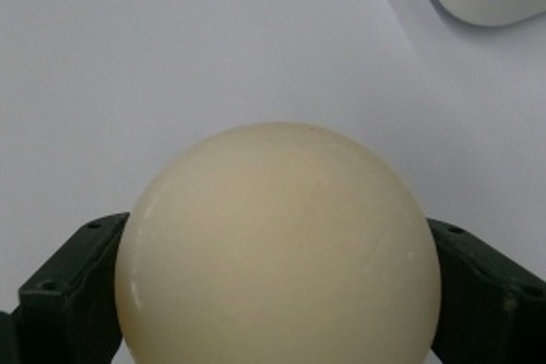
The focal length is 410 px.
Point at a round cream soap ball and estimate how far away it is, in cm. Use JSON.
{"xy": [279, 264], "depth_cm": 7.3}
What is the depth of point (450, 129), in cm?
16.1
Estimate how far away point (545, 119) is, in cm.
15.9
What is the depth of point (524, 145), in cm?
15.7
